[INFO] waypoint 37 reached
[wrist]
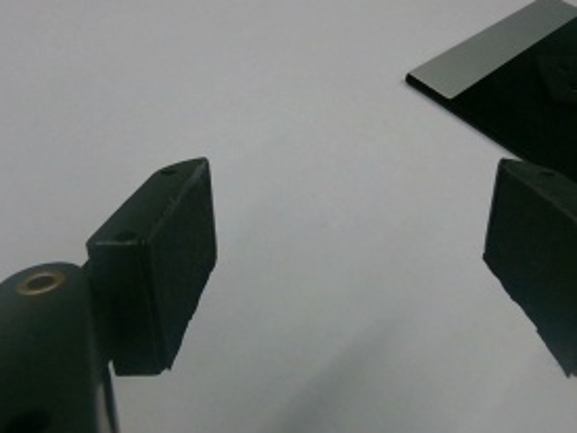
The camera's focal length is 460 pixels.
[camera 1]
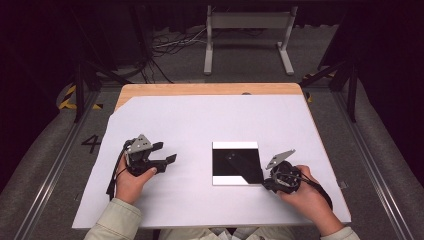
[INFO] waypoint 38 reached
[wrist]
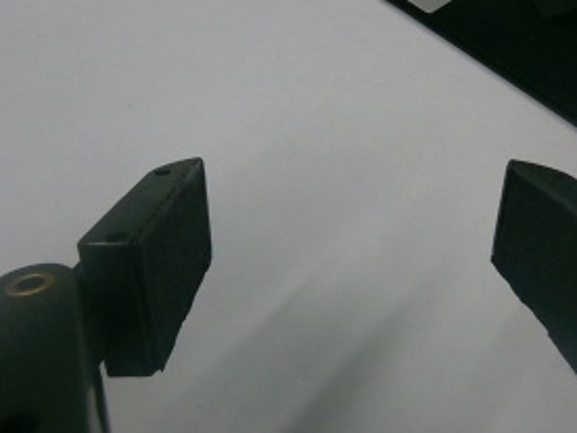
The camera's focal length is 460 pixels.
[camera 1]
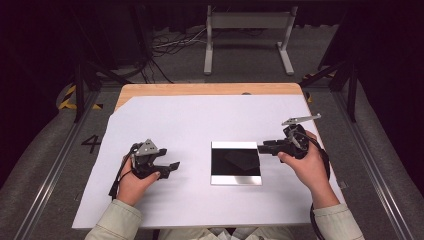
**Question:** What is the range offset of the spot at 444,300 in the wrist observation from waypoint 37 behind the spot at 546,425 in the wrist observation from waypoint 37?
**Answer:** ~28 mm.

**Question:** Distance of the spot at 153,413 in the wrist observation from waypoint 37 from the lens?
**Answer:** ~141 mm.

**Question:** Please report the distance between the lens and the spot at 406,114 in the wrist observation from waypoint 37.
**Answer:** ~234 mm.

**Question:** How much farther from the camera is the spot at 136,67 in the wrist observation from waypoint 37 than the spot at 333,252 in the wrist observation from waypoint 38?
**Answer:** 106 mm.

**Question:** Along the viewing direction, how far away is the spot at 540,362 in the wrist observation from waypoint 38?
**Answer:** ~126 mm.

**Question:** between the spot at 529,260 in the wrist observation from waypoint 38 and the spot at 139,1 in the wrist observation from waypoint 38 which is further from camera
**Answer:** The spot at 139,1 in the wrist observation from waypoint 38.

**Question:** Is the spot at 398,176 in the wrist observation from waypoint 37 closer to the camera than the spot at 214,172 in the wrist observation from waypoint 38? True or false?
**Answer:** False.

